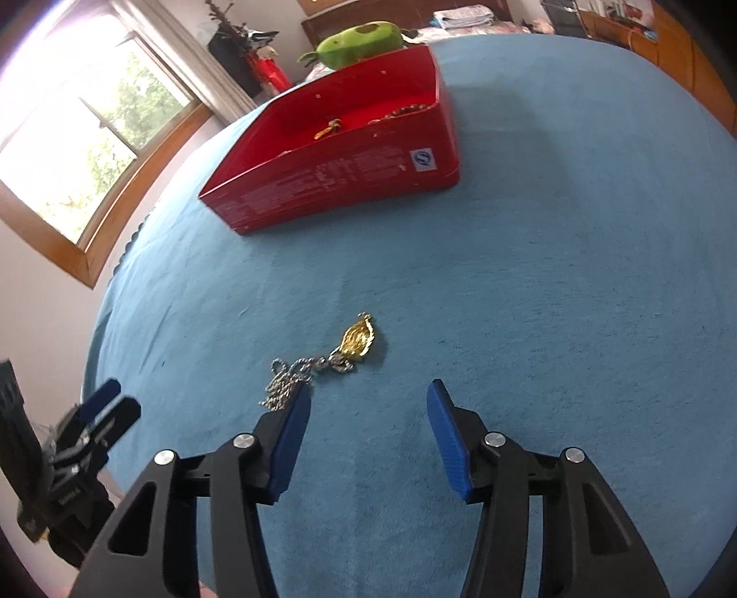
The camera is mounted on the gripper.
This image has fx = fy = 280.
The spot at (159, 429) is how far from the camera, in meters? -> Close to 0.226m.
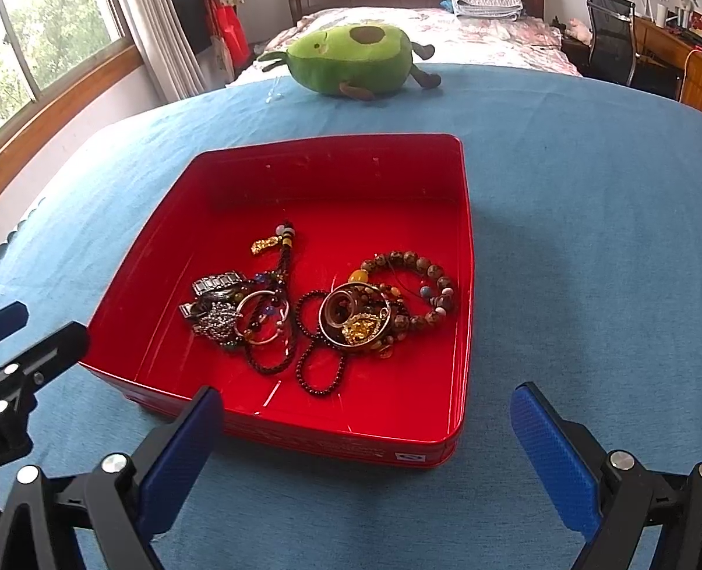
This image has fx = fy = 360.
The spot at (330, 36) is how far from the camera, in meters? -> Close to 0.416m.
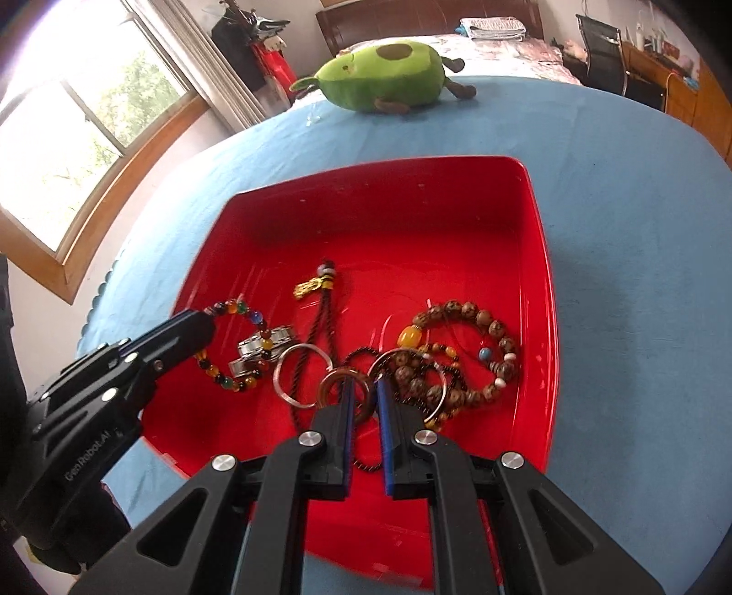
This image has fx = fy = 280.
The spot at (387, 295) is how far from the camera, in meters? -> Close to 0.208m.
